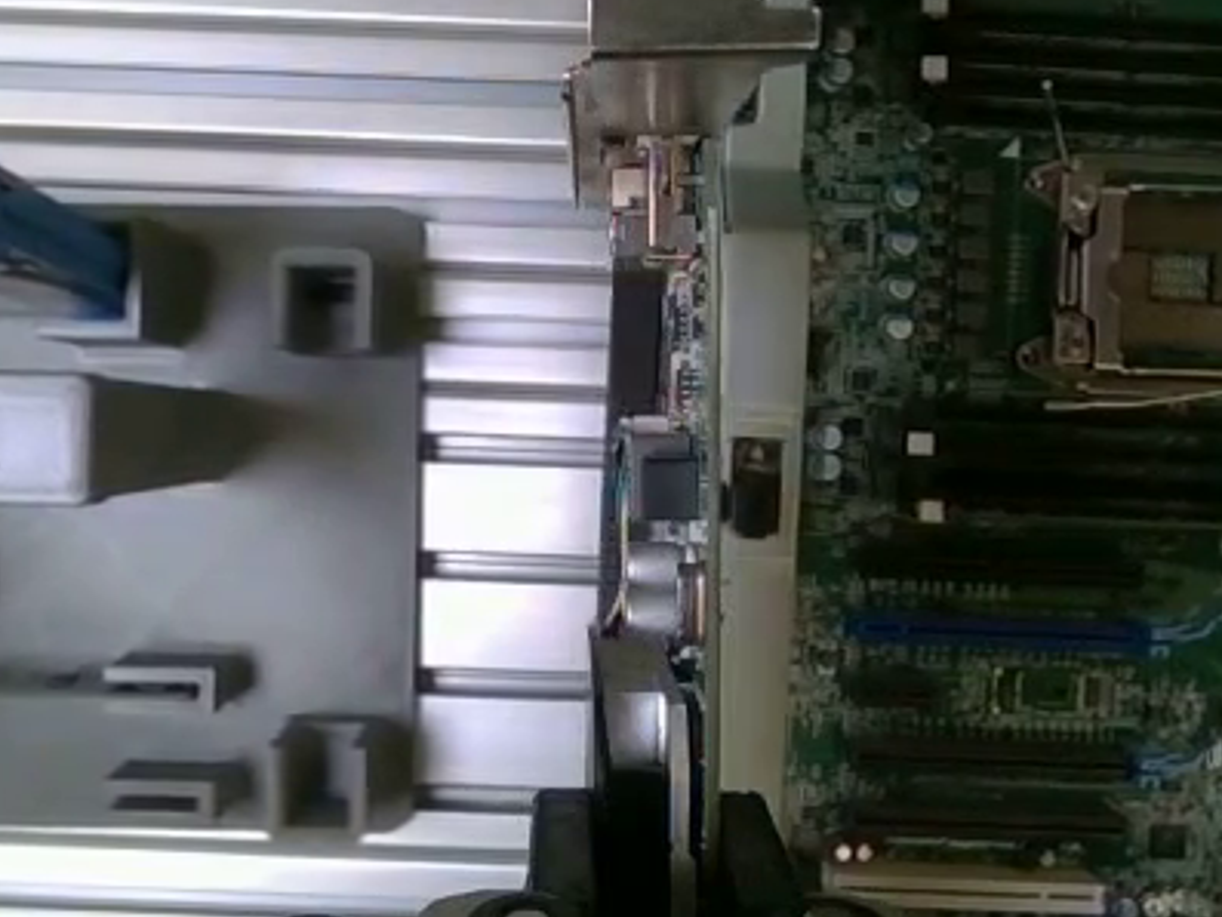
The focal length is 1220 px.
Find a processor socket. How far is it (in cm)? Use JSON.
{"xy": [1183, 250], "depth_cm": 38.2}
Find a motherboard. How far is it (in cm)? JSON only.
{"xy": [1174, 536], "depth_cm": 38.6}
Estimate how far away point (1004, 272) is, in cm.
38.3
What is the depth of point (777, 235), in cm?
23.5
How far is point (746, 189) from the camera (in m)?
0.24
